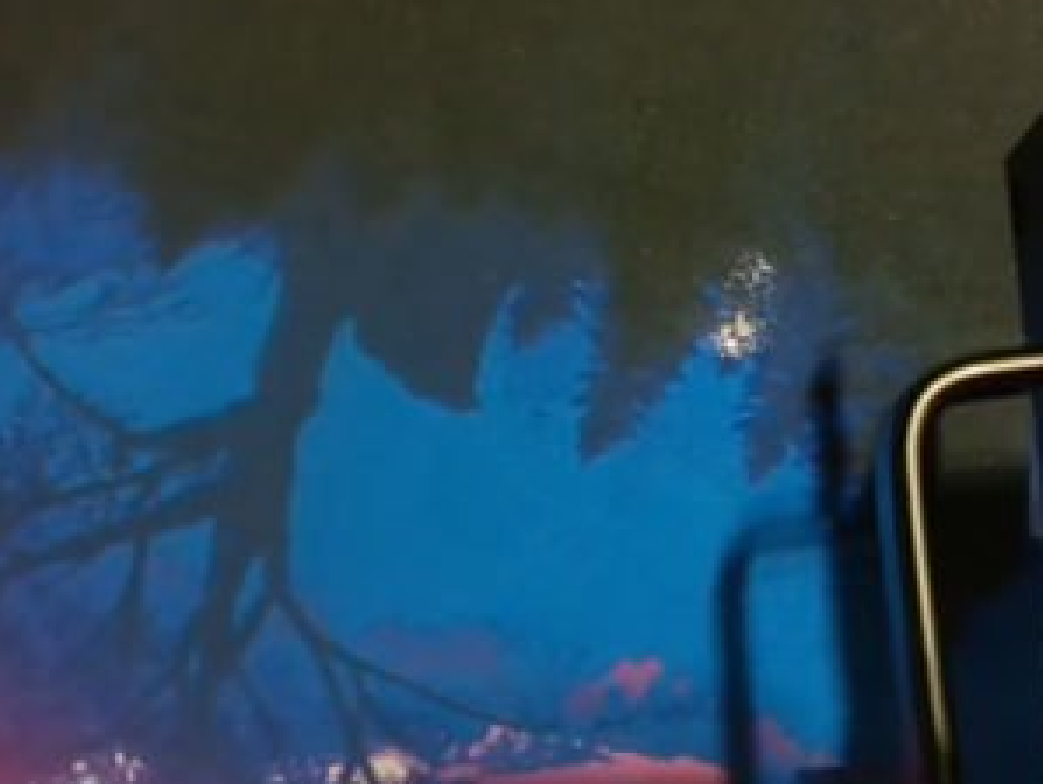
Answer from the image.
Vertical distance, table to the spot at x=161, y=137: 0 mm.
